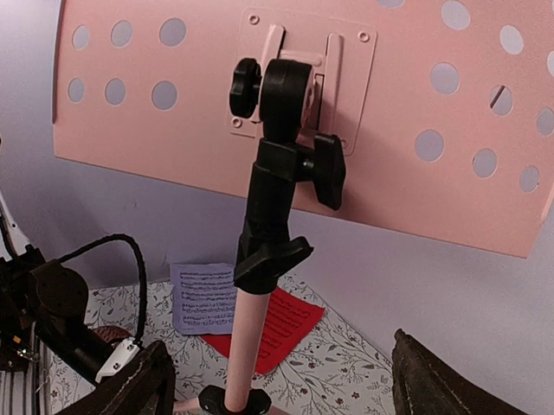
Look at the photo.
The gripper needs to line up with the pole located at (247, 347); what side-to-side move does that take? -> left 2.1cm
How far away along the pointing direction is the pole located at (247, 347) from the gripper fingertips? -> about 5.5cm
